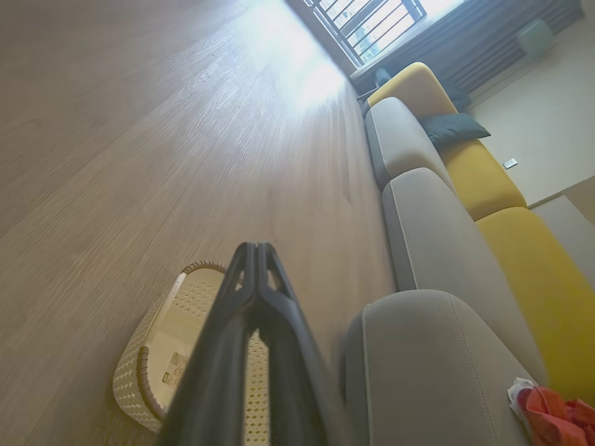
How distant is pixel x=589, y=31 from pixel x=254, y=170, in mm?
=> about 3827mm
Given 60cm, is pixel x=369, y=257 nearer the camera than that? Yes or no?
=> no
